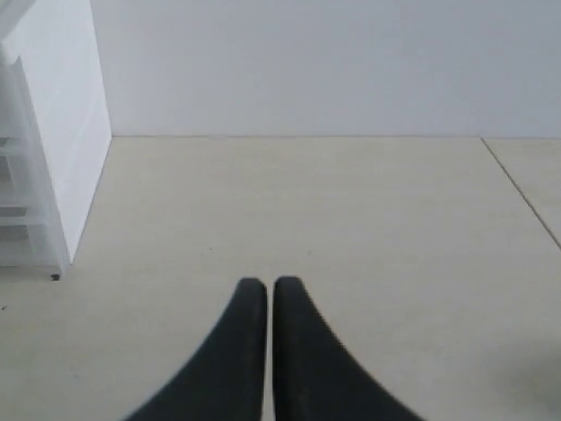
(1) i need the depth for the spot at (447,142)
Solution: 734 mm
(2) ok so the spot at (463,105) and the spot at (100,211), which one is further away from the camera in this shot
Solution: the spot at (463,105)
(3) How far off is the spot at (254,58) from whoever took this picture?
Solution: 640 mm
(4) What's the distance from my viewpoint to the spot at (236,66)?
Solution: 647 mm
(5) need distance the spot at (254,58) to the spot at (365,348)
Solution: 363 mm
